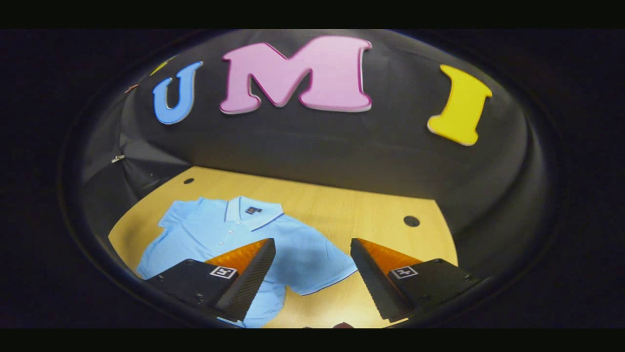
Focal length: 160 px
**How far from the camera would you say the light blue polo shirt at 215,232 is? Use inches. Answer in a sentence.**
The light blue polo shirt at 215,232 has a depth from the camera of 13.5 in.

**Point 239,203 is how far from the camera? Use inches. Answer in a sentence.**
Point 239,203 is at a depth of 17.8 in.

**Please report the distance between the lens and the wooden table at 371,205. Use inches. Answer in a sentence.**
From where the picture was taken, the wooden table at 371,205 is about 19.9 in away.

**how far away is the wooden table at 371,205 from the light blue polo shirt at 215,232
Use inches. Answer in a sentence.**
Measured point to point, the light blue polo shirt at 215,232 and the wooden table at 371,205 are 19.7 in apart.

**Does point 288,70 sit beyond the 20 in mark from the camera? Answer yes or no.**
No

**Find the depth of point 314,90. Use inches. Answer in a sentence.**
The distance between the lens and point 314,90 is 12.7 in.

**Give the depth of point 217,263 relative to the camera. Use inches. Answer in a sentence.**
The camera depth at point 217,263 is 3.1 in.

